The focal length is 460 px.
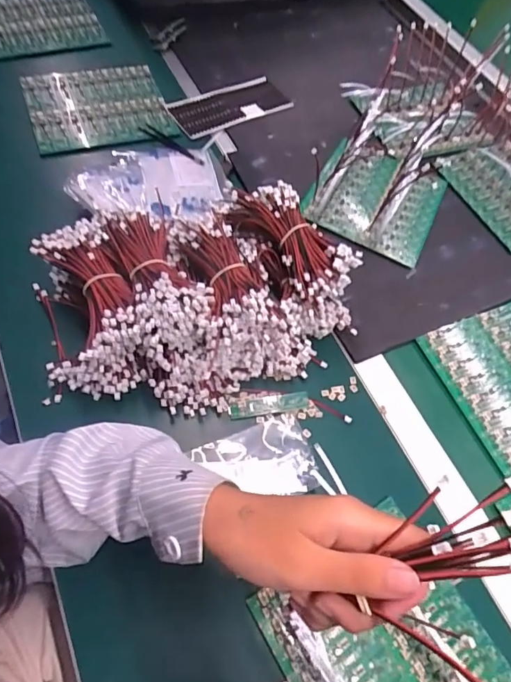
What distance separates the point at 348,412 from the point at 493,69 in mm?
663

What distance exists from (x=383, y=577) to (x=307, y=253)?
35.3cm

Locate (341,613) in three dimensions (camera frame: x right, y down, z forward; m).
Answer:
(0.042, 0.133, 0.227)

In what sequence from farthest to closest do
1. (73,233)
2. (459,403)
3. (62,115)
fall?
(62,115), (459,403), (73,233)

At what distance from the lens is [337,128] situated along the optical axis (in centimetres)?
71.6

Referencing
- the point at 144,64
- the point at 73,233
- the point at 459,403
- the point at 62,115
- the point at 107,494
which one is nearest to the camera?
the point at 107,494

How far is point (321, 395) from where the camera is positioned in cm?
50.9

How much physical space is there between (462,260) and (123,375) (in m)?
0.472

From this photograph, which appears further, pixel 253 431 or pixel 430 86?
pixel 430 86

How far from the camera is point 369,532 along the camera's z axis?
0.744ft

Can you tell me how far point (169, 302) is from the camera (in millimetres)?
426

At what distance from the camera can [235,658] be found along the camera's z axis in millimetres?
383

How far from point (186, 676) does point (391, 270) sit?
0.491 metres

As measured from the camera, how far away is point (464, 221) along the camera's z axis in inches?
26.12

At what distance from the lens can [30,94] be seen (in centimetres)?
66.4

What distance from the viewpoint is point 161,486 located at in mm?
277

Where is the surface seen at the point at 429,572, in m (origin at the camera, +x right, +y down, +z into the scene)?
(0.080, 0.106, 0.213)

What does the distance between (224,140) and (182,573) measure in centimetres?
58.7

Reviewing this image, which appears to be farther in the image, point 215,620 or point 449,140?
point 449,140

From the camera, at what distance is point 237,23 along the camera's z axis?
2.747 feet

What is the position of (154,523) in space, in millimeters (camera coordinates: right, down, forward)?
(-59, 107, 273)

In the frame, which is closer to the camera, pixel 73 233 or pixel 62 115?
pixel 73 233

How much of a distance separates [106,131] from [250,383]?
0.434m
